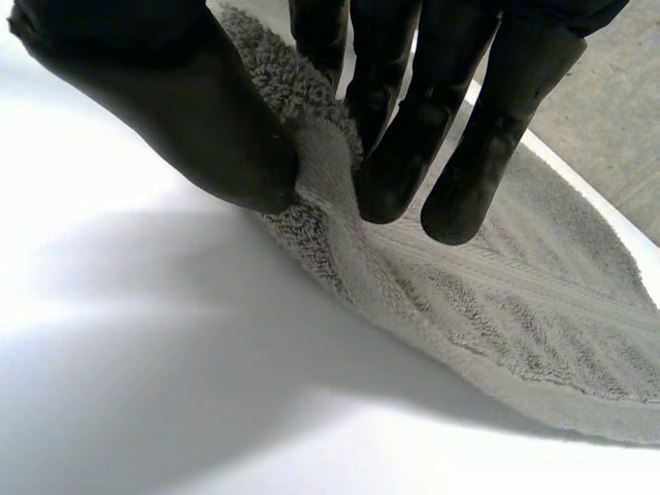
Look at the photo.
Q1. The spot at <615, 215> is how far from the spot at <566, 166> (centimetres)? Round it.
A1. 11cm

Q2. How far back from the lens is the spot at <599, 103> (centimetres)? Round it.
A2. 63cm

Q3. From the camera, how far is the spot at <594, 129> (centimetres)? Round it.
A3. 64cm

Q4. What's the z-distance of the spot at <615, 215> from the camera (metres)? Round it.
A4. 0.59m

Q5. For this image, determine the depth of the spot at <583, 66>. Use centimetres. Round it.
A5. 65cm

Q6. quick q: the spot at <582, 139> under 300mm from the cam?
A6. No

